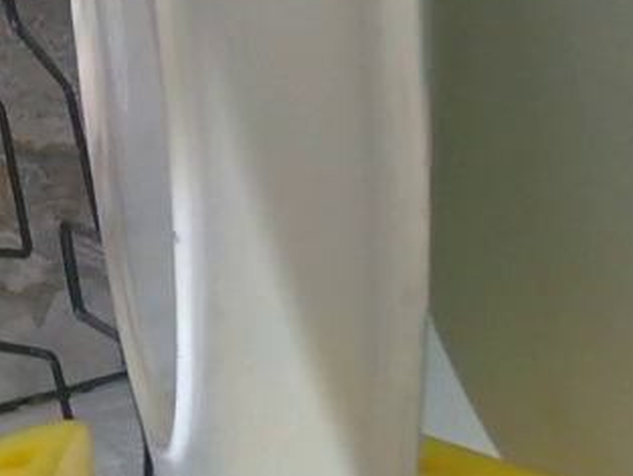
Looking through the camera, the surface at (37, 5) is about 28.7 centimetres away.
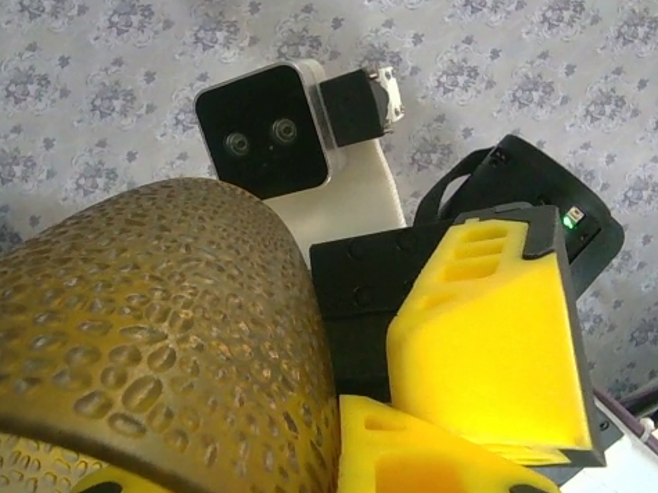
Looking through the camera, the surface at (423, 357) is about 8.7 centimetres away.
